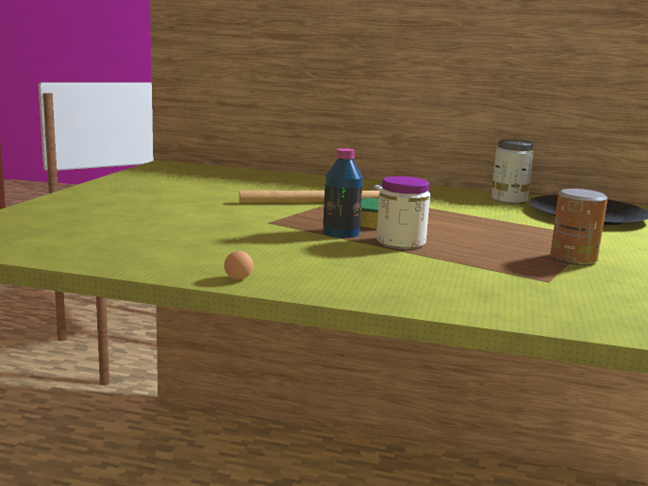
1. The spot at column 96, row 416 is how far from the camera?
6.5ft
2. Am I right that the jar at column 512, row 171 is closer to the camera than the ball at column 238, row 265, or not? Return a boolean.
False
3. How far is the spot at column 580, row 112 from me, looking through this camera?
5.3ft
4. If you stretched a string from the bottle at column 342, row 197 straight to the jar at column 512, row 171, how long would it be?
1.6ft
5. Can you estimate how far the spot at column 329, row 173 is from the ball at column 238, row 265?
1.0ft
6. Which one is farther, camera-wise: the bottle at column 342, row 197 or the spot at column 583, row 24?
The spot at column 583, row 24
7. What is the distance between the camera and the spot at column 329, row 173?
4.0ft
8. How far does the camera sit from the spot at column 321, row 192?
4.8ft
